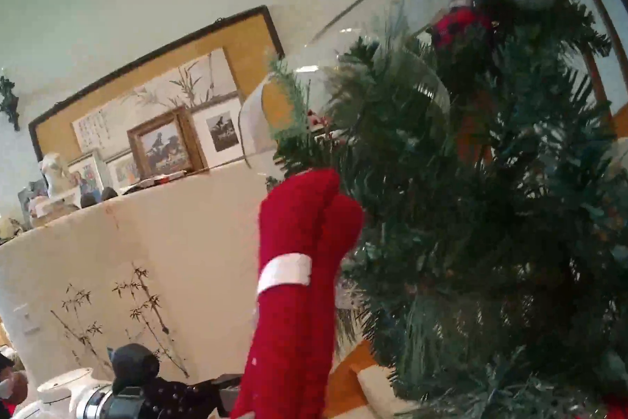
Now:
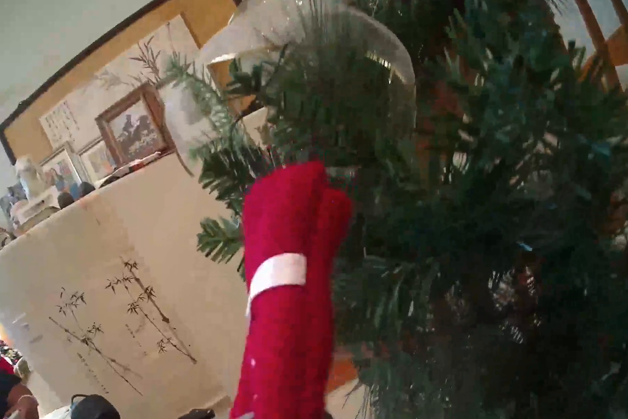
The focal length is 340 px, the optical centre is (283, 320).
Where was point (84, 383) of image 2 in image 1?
hidden
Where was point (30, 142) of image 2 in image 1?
[60, 143]
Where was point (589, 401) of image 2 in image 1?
[586, 346]
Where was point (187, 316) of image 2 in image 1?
[187, 329]
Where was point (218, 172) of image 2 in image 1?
[290, 152]
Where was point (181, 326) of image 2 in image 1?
[180, 339]
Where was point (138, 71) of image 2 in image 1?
[175, 94]
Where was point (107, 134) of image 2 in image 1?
[137, 147]
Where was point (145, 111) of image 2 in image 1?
[176, 132]
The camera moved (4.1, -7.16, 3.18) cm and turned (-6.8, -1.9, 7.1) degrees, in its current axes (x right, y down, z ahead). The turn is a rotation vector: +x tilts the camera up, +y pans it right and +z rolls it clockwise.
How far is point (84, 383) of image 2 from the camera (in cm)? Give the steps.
Same point in image 1: hidden, so can't triangulate
Estimated depth ≈ 148.2 cm
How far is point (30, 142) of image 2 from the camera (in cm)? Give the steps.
Same point in image 1: (60, 143)
Lens distortion: too large to triangulate
Estimated depth ≈ 157.8 cm
